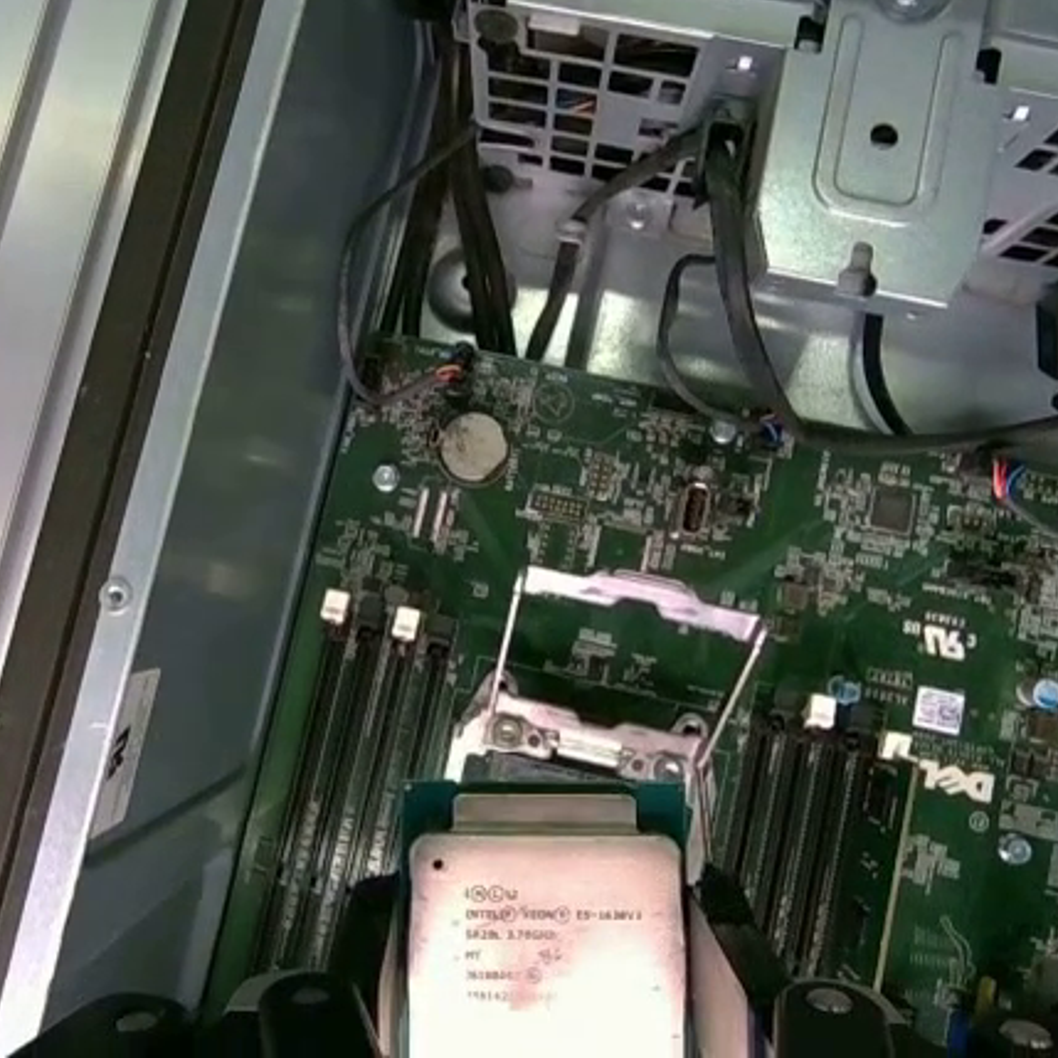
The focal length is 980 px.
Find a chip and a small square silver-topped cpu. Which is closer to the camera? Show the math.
Chip: pixel (891, 514), depth: about 28.3 cm
Small square silver-topped cpu: pixel (546, 945), depth: about 14.6 cm
Compare the depths: 14.6 < 28.3
Answer: small square silver-topped cpu
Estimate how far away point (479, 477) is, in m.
0.287
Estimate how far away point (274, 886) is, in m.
0.278
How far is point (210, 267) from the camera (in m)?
0.149
